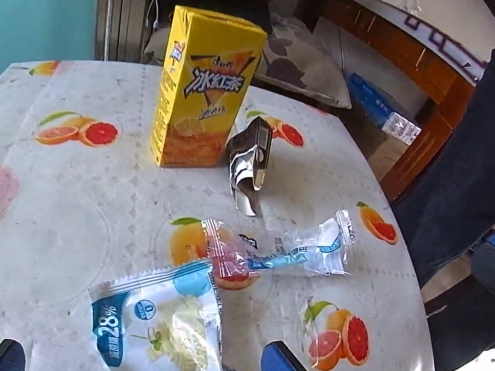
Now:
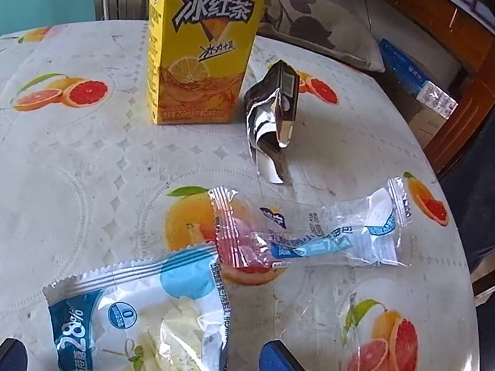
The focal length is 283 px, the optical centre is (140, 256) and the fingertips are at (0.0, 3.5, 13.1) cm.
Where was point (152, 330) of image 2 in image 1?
[166, 320]
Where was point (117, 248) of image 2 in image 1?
[137, 262]
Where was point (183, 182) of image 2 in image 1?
[181, 214]
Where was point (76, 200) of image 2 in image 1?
[101, 224]
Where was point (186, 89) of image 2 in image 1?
[185, 140]
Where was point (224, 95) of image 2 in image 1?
[213, 145]
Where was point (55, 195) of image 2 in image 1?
[84, 219]
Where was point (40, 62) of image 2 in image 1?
[55, 98]
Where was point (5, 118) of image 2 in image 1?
[29, 149]
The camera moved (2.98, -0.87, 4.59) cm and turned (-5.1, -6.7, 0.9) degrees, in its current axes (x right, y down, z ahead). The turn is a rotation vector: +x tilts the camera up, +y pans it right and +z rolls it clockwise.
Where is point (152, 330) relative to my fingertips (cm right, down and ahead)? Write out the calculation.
Same point in image 1: (166, 320)
Lens distortion: small
With the camera's turn undone = (166, 320) rotated by (5.1, 6.7, -0.9) degrees = (200, 294)
Disparity in x = 200 - 152 = 48 px
Pixels from centre = 200 - 140 = 60 px
Depth = (focal length * move right - pixels from centre * move ahead) / disparity = (283 * 2.98 - 60 * 4.59) / 48 = (843.34 - 275.4) / 48 = 567.94 / 48 = 11.8 cm
Right of the camera = (x - centre x) * depth / focal length = (152 - 140) * 11.8 / 283 = 0.5 cm
Down from the camera = (y - centre y) * depth / focal length = (330 - 256) * 11.8 / 283 = 3.1 cm
From the fingertips = (right, down, depth) - fingertips = (0.5, 3.1, 11.8) - (0.0, 3.5, 13.1) = (0.5, -0.4, -1.3) cm
Is that point where the fingertips would close? yes
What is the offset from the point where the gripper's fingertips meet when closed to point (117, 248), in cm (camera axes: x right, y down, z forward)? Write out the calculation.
Same point in image 1: (137, 262)
Lens distortion: small
With the camera's turn undone = (137, 262) rotated by (5.1, 6.7, -0.9) degrees = (170, 236)
Disparity in x = 170 - 117 = 53 px
Pixels from centre = 170 - 140 = 30 px
Depth = (focal length * move right - pixels from centre * move ahead) / disparity = (283 * 2.98 - 30 * 4.59) / 53 = (843.34 - 137.7) / 53 = 705.64 / 53 = 13.3 cm
Right of the camera = (x - centre x) * depth / focal length = (117 - 140) * 13.3 / 283 = -1.1 cm
Down from the camera = (y - centre y) * depth / focal length = (248 - 256) * 13.3 / 283 = -0.4 cm
From the fingertips = (right, down, depth) - fingertips = (-1.1, -0.4, 13.3) - (0.0, 3.5, 13.1) = (-1.1, -3.9, 0.2) cm
Is that point where the fingertips would close? no
